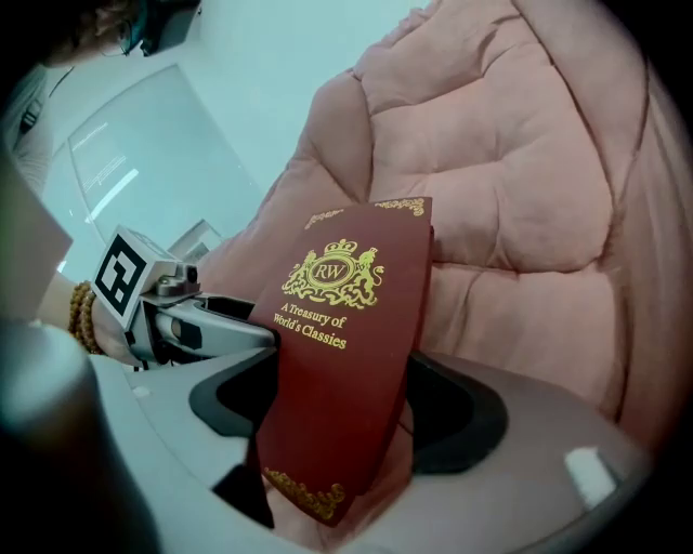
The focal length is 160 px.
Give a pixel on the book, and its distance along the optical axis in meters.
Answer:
[347, 325], 0.094 meters

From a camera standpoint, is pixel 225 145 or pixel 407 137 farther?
pixel 225 145

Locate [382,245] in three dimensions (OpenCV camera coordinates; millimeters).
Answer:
(26, -18, 108)

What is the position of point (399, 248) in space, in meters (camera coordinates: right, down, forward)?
(0.036, -0.016, 0.104)

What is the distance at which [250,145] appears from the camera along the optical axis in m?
0.952

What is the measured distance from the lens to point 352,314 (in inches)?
3.76

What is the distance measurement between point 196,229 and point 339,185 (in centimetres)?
92.1

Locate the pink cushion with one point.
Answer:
[520,162]

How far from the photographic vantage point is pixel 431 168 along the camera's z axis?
0.220 metres

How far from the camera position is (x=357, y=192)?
31.1 centimetres

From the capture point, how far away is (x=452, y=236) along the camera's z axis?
0.191 meters

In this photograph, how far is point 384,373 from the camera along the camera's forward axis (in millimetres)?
72

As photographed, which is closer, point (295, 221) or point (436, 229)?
point (436, 229)

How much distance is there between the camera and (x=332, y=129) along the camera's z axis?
28.9 cm

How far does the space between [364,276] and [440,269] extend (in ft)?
0.514

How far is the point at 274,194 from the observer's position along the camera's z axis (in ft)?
1.013

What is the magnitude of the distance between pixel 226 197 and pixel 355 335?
1.335 meters

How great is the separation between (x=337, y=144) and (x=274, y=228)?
0.227m

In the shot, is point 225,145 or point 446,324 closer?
point 446,324
